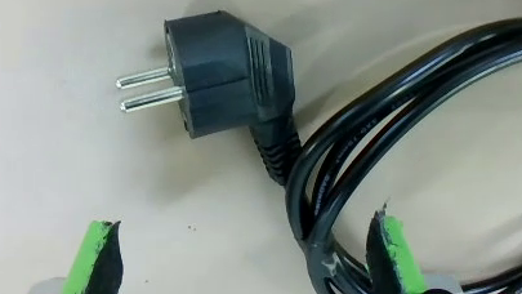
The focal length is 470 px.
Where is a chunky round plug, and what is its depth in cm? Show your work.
Position in the image: (230, 75)
Opposite edges: (199, 135), (251, 24)
Size in the image = √((251 − 199)² + (135 − 24)²) = 123 px
Actual size ≈ 3.8 cm
Depth = focal length × actual size / size in the image = 470 × 3.8 / 123 = 14.5 cm
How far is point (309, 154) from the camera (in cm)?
15.2
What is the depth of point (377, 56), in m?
0.159
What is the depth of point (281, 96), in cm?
14.2
